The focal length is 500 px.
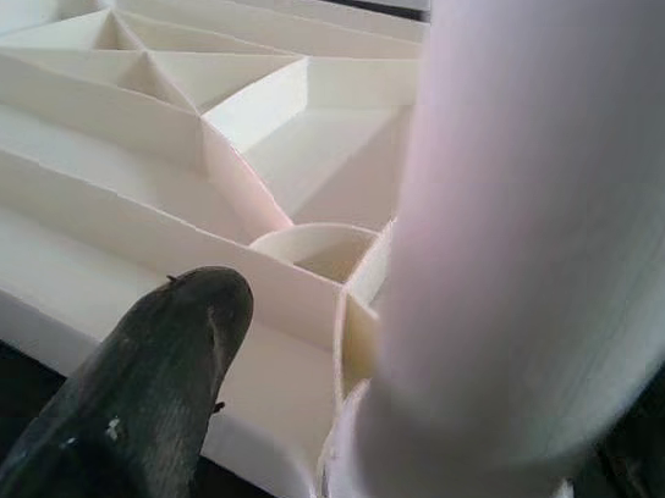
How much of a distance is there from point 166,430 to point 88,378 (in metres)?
0.012

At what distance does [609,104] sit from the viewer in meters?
0.039

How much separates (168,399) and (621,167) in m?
0.058

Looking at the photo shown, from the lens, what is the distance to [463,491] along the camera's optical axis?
2.57 inches

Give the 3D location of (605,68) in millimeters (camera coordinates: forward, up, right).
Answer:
(38, 15, 22)

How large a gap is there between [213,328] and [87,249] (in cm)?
10.7

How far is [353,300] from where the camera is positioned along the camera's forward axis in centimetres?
11.5

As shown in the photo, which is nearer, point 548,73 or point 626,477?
point 548,73

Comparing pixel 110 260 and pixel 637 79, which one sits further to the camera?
pixel 110 260

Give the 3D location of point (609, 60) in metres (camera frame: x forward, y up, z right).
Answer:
(0.038, 0.015, 0.022)

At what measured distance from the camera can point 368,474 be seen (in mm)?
72

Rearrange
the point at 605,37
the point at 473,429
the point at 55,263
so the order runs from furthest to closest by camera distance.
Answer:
the point at 55,263 > the point at 473,429 > the point at 605,37

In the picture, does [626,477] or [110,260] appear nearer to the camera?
[626,477]

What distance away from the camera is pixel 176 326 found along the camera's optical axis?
0.072 m

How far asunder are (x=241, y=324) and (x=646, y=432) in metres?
0.064

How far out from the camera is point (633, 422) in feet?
0.205

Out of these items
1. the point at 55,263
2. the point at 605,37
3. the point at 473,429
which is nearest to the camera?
the point at 605,37

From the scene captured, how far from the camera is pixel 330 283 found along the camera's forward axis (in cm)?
12.0

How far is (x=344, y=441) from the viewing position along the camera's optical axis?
0.256ft

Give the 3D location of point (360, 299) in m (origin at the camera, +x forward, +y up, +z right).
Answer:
(0.117, -0.012, 0.007)

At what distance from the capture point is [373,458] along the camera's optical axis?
7.0 cm

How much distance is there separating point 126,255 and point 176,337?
0.100 meters
